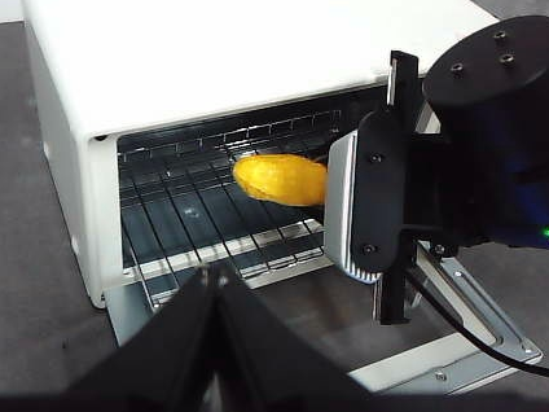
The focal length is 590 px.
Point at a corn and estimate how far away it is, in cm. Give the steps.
Position in the image: (281, 179)
Edges: (279, 154), (279, 204)
Span in the image = 204 - 154 = 50 px
Physical span ≈ 2.9 cm
Depth = focal length × physical span / span in the image = 590 × 2.9 / 50 = 34.2 cm
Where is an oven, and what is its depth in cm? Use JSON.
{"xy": [218, 33], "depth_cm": 42.8}
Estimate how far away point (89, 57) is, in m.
0.391
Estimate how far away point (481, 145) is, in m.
0.251
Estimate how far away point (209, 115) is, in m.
0.361
